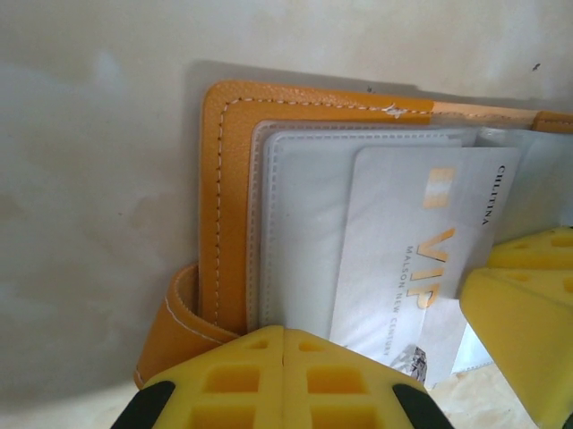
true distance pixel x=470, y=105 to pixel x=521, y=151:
2.3 cm
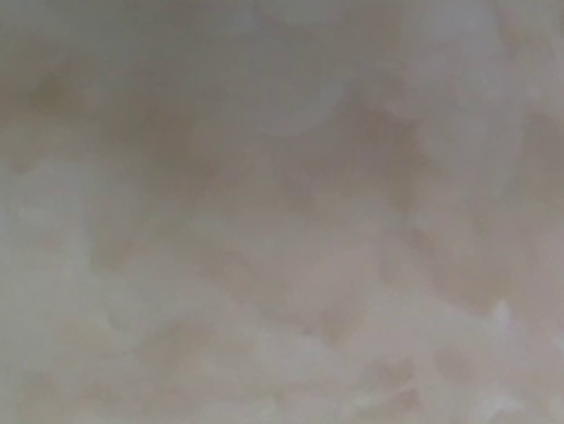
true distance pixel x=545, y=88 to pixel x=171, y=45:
9.2 cm
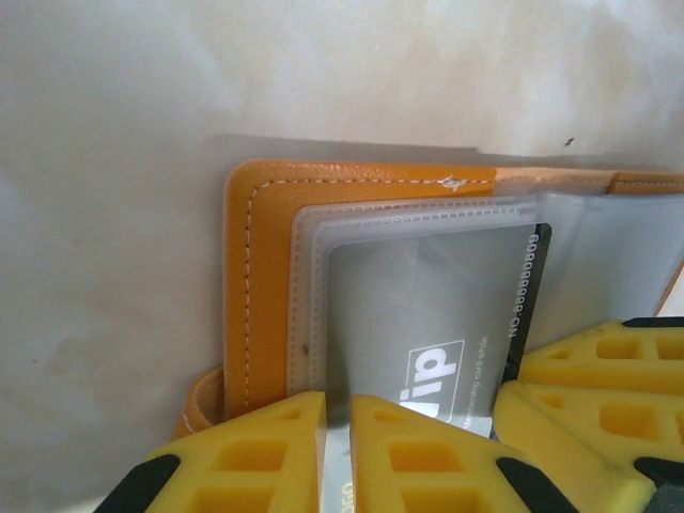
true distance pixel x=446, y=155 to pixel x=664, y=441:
7.1 cm
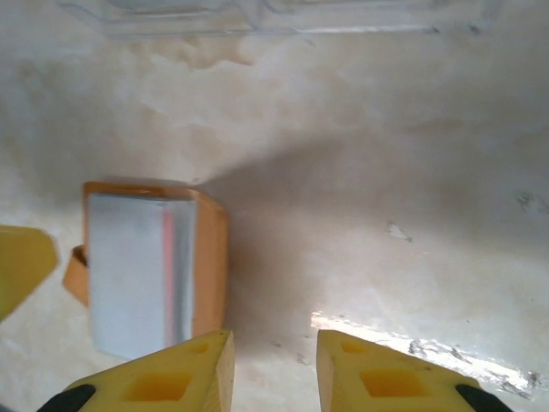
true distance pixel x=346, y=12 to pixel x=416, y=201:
8.8 cm
